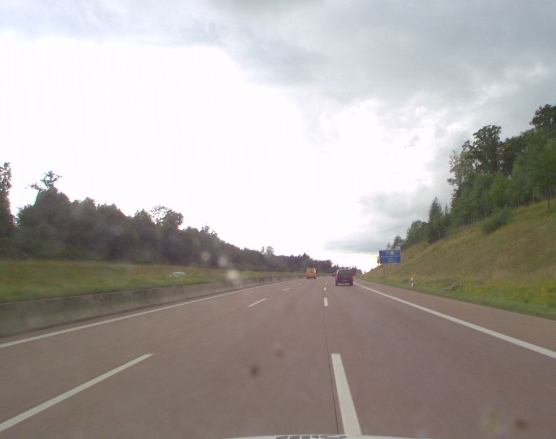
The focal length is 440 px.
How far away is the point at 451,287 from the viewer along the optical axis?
31257 mm

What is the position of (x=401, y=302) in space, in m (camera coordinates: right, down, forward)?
(5.93, 3.94, 20.49)

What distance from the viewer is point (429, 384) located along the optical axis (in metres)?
5.58

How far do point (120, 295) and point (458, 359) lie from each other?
47.1 feet

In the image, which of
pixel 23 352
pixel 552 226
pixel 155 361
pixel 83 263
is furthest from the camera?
pixel 83 263

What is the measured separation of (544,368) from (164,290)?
19.4 metres

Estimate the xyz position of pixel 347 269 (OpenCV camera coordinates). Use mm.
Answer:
(7527, 5389, 46392)

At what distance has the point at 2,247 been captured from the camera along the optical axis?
66.8m

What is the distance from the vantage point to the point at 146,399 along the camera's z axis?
16.9 feet

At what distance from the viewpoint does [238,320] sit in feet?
45.3

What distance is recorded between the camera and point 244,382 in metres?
5.91

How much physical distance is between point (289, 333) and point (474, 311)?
27.1 ft

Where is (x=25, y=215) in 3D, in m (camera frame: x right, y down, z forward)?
(-44.30, -0.25, 81.75)

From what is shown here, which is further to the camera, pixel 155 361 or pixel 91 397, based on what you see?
pixel 155 361

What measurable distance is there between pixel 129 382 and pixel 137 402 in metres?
1.11

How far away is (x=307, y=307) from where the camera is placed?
18580mm

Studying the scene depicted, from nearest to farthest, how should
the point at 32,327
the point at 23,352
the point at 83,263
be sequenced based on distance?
the point at 23,352 → the point at 32,327 → the point at 83,263

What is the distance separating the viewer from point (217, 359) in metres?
7.52

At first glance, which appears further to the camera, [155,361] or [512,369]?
[155,361]

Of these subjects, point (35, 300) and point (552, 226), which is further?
point (552, 226)

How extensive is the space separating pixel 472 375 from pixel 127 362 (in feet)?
18.1

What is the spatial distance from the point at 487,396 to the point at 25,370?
22.2 feet

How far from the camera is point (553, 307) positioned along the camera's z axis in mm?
15098
